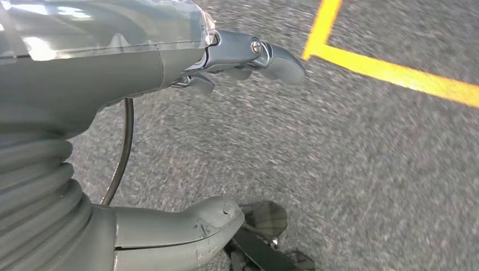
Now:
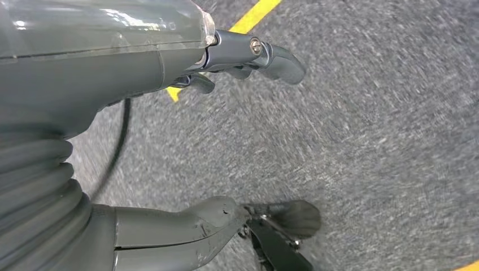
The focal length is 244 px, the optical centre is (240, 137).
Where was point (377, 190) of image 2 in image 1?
[341, 195]
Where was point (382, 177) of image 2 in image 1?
[343, 184]
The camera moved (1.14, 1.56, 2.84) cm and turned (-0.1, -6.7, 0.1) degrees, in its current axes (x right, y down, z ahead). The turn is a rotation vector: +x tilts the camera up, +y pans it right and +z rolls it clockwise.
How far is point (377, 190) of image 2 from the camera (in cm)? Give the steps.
In image 1: (341, 195)
Lens distortion: small
Without the rotation = (341, 195) rotated by (0.1, 6.7, -0.1) degrees = (376, 198)
Parallax in y = 198 - 190 = 8 px, too small to triangulate
Depth by eye: about 27.6 cm
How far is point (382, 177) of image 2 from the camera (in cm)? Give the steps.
In image 1: (343, 184)
Lens distortion: small
Without the rotation = (343, 184) rotated by (0.1, 6.7, -0.1) degrees = (379, 186)
Parallax in y = 186 - 177 = 9 px, too small to triangulate
Depth by eye: about 27.2 cm
